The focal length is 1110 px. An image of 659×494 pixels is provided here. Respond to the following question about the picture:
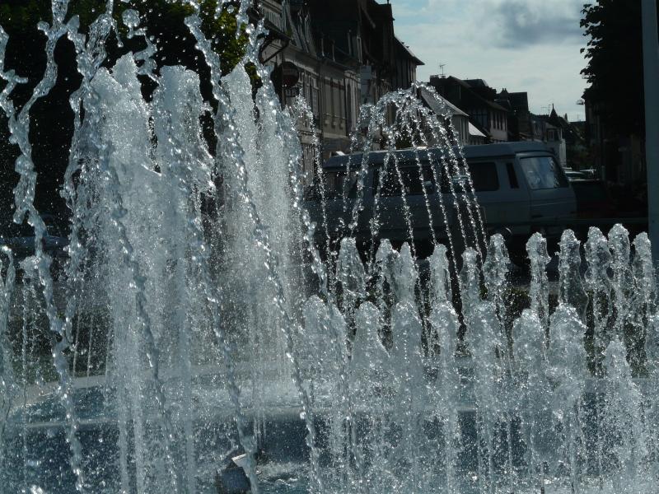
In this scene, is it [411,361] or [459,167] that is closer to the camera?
[411,361]

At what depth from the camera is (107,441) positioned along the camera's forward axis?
20.8ft

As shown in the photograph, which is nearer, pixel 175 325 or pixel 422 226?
pixel 175 325

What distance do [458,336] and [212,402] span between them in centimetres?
355

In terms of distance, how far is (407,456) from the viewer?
5.81 m

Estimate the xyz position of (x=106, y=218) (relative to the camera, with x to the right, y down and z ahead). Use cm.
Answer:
(-145, -18, 721)

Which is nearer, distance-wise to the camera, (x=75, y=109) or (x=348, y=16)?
(x=75, y=109)

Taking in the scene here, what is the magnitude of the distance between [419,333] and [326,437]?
871mm

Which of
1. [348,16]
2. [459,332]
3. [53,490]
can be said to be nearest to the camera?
[53,490]

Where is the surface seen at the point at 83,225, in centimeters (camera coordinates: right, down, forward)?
(-226, -20, 1019)

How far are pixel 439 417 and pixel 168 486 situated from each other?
1747 mm

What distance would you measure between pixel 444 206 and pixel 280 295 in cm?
1279

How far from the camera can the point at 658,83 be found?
536 inches

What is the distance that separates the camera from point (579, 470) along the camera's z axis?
5762mm

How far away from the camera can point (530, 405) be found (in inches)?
229

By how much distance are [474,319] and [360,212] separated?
1215 cm

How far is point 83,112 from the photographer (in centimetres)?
1920

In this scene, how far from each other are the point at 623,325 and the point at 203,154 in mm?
5728

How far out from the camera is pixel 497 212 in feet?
61.1

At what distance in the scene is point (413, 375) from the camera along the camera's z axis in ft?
19.9

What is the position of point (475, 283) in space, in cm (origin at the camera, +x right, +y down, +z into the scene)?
(151, 38, 1146)

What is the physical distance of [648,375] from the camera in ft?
24.2

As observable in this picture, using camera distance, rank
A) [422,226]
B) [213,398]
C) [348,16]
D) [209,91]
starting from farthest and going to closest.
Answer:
[348,16] → [209,91] → [422,226] → [213,398]
